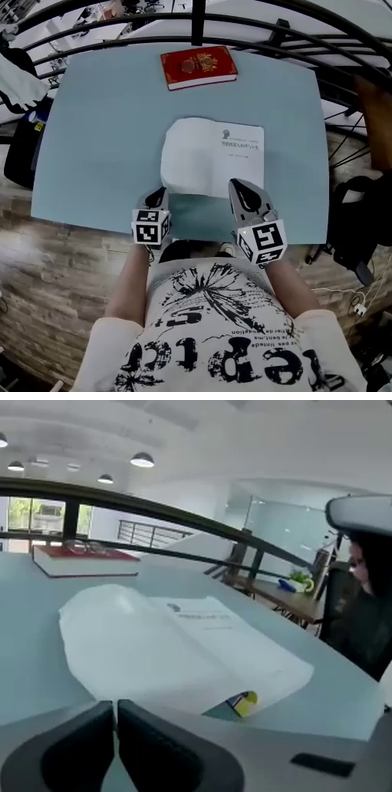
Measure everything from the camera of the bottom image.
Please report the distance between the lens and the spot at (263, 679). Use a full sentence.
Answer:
By my estimate, the spot at (263, 679) is 0.290 m from the camera.
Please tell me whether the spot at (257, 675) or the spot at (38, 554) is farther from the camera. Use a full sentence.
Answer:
From the camera's viewpoint, the farther of the spot at (257, 675) and the spot at (38, 554) is the spot at (38, 554).
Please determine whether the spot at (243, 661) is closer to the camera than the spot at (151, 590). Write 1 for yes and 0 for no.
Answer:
1
